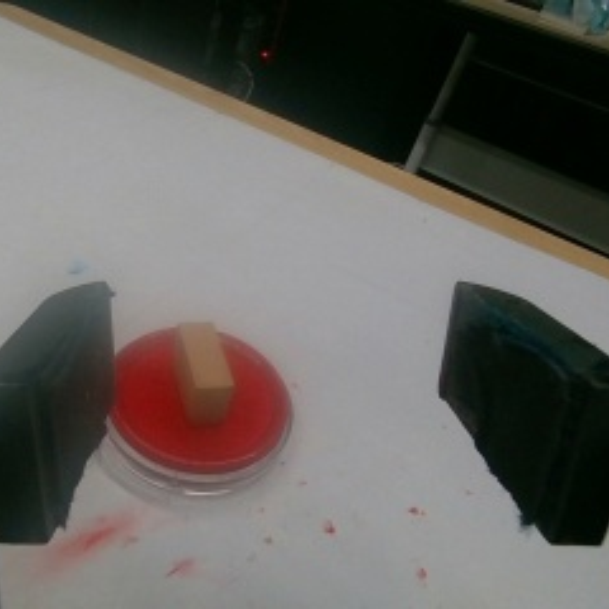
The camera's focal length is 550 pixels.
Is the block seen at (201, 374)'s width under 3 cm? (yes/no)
Yes.
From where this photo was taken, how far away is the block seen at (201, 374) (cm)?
20.3 cm.
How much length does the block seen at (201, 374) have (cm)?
4.0 cm.
